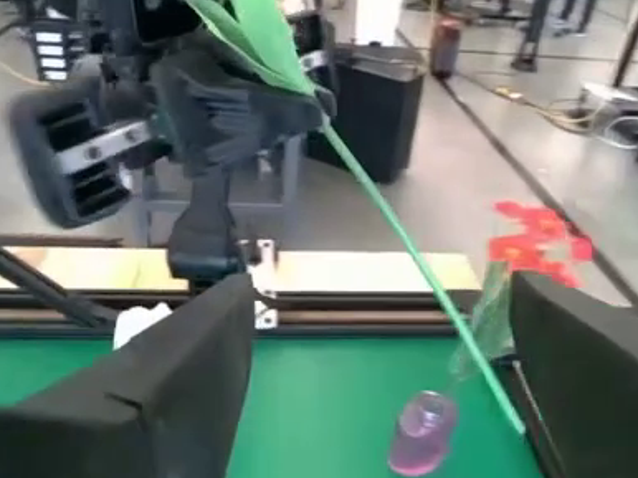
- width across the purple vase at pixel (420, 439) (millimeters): 54
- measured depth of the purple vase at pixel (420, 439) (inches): 20
